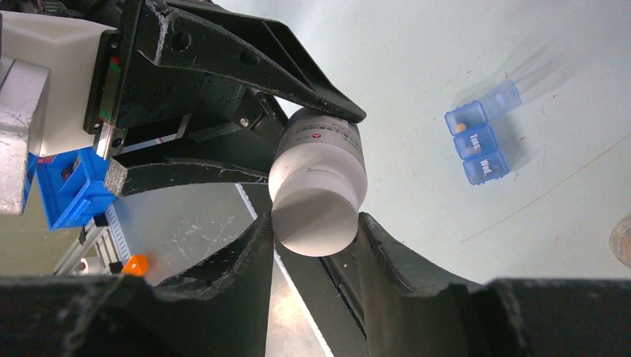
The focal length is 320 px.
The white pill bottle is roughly 49 millimeters across.
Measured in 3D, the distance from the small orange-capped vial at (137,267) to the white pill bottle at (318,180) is 646 millimeters.
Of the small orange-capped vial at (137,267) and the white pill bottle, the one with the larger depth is the small orange-capped vial.
